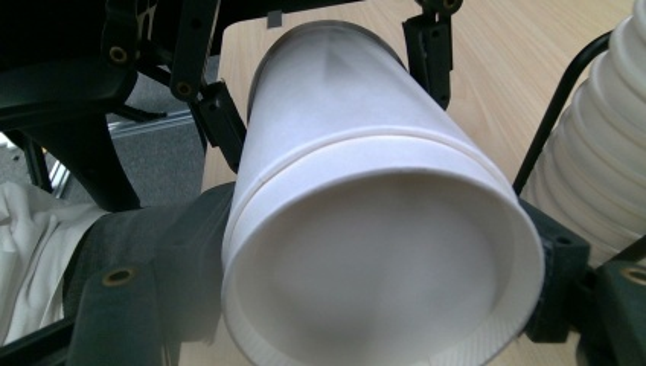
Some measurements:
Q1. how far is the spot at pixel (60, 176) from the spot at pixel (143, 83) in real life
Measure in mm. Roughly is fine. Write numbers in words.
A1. Five hundred seventy-three millimetres

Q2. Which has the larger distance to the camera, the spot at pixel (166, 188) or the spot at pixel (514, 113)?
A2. The spot at pixel (166, 188)

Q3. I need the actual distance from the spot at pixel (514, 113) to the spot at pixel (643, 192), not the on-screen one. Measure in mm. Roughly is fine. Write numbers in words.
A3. One hundred ninety-seven millimetres

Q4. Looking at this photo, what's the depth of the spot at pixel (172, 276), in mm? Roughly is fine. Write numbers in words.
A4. Sixty-five millimetres

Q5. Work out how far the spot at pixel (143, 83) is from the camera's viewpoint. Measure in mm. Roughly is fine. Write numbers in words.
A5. One thousand four hundred sixty-six millimetres

